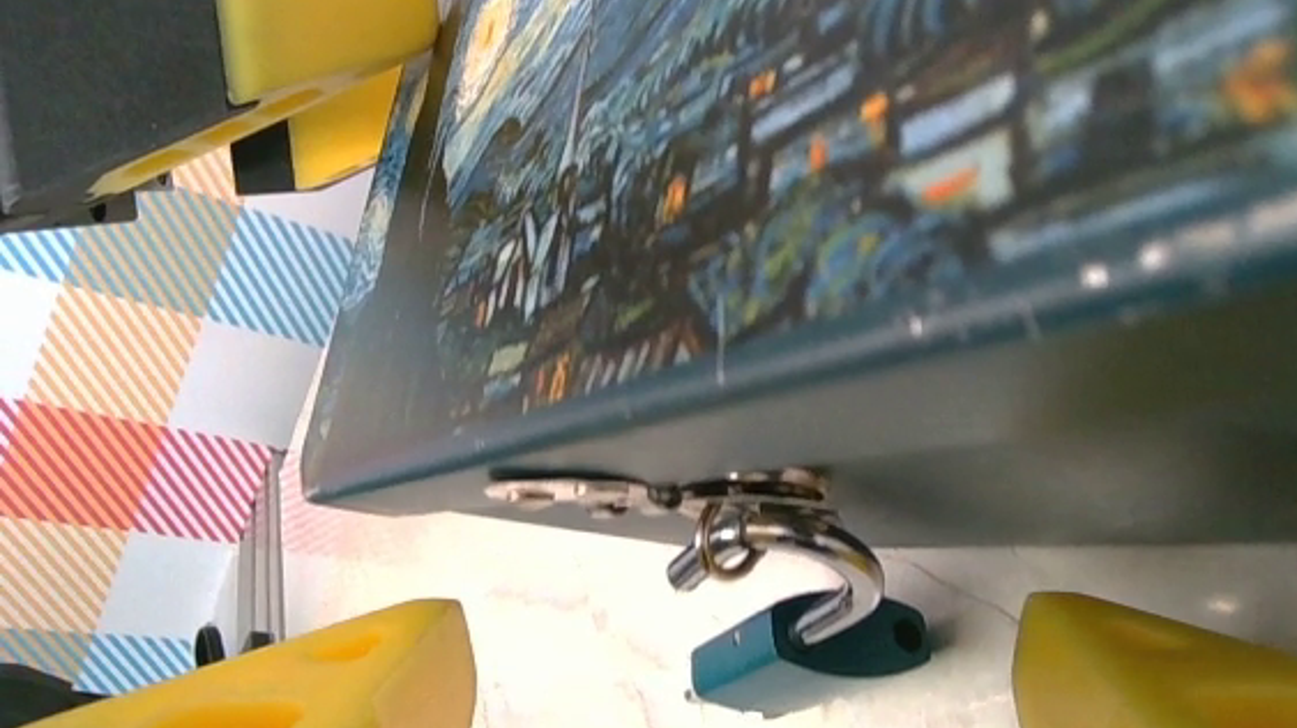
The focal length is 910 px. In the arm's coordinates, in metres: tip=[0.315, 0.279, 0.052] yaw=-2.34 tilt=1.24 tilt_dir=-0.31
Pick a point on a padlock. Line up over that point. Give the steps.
Padlock: at (807, 650)
Where the gripper would land: (845, 657)
Gap right in the image: about -0.010 m
Gap up in the image: about 0.003 m
Image right, in the arm's axes = (cos(yaw), sin(yaw)) = (cos(-2.34), sin(-2.34)) = (-0.696, -0.718)
Image up, in the arm's axes = (-sin(yaw), cos(yaw)) = (0.718, -0.696)
Move = gap right * image right + gap up * image up = -0.010 * (-0.696, -0.718) + 0.003 * (0.718, -0.696) = (0.009, 0.005) m
Target = tip + move = (0.315, 0.279) + (0.009, 0.005) = (0.324, 0.284) m
Distance to move = sqrt(0.009^2 + 0.005^2) = 0.010 m
Lined up to begin with (within 0.02 m)? 0.010 < 0.02, so yes
